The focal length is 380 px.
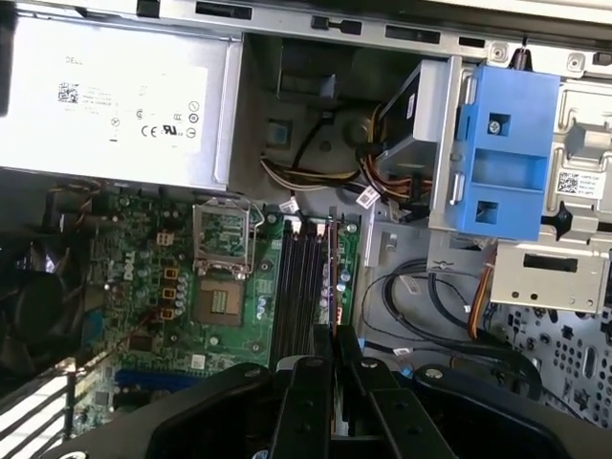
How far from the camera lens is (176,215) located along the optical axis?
0.324 metres

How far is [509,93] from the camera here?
18.1 cm

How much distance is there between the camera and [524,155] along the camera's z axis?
18.5 cm

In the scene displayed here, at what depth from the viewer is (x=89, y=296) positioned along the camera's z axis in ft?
1.085

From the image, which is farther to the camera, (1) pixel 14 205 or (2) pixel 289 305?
(2) pixel 289 305

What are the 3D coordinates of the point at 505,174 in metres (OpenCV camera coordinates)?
(0.100, -0.030, 0.189)

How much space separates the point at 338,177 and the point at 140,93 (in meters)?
0.185

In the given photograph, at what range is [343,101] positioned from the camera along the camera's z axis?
0.337m

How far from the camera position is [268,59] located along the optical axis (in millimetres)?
223

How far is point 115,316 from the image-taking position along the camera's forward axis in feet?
1.111

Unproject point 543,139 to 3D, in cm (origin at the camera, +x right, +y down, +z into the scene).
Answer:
(11.6, -4.6, 18.3)

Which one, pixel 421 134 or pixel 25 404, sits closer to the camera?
pixel 421 134

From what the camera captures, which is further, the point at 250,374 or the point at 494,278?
the point at 494,278

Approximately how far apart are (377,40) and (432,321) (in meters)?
0.264

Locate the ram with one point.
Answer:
(332, 278)

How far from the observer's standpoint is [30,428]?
0.965ft

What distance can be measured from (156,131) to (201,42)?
0.050 metres

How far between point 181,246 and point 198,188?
152 mm
